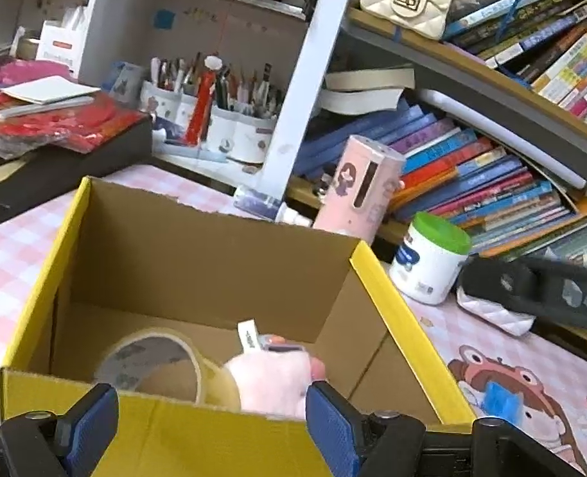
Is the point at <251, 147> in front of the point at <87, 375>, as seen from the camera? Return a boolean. false
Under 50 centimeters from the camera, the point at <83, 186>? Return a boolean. true
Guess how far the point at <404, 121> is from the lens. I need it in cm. approximately 73.6 centimeters
